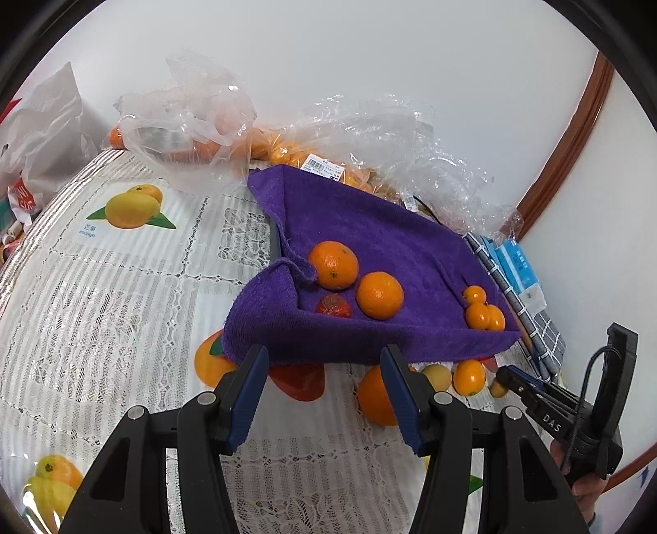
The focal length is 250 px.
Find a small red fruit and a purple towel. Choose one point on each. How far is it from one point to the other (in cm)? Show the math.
Small red fruit: at (334, 304), depth ≈ 17.0 cm
Purple towel: at (311, 208), depth ≈ 27.8 cm
Offset across the image ≈ 10.3 cm
Depth offset = 27.8 - 17.0 = 10.8 cm
Straight-line distance = sqrt(offset across the image^2 + depth offset^2) = sqrt(10.3^2 + 10.8^2) = 14.9 cm
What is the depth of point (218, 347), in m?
0.140
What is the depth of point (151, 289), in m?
0.141
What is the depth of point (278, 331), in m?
0.134
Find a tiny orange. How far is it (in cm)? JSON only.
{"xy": [477, 314], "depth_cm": 26.0}
